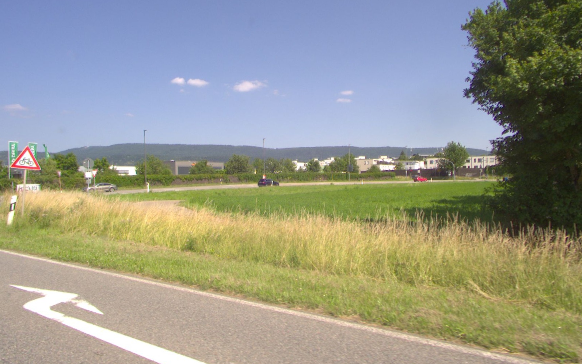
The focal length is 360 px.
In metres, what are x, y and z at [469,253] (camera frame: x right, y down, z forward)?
(3.27, 1.26, 6.66)

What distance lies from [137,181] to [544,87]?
216ft

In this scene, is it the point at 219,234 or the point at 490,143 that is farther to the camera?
the point at 490,143

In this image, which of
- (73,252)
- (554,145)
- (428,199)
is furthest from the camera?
(428,199)

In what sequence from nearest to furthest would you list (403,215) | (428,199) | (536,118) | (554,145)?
1. (536,118)
2. (554,145)
3. (403,215)
4. (428,199)

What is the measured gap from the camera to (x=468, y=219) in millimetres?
20186

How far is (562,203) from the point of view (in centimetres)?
1065

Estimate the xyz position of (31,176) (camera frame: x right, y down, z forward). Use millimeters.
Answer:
(-42128, -813, 57200)

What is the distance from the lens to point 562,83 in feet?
25.9

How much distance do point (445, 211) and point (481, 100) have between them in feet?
48.2

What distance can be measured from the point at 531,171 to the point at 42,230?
14975mm

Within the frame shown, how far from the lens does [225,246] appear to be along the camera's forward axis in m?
8.39

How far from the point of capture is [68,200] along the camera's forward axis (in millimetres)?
13536

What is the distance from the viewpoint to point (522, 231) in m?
12.1

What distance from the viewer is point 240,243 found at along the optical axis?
8.01 m

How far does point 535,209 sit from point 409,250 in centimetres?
625

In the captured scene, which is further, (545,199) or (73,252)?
(545,199)

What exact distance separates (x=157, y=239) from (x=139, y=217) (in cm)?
243

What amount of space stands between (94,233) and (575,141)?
13.5 m

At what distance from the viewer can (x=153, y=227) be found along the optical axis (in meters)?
10.1

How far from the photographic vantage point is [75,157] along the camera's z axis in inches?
3085

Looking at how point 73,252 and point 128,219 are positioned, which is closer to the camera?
point 73,252

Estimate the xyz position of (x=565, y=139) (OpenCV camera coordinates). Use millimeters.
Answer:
(7491, -1121, 9975)
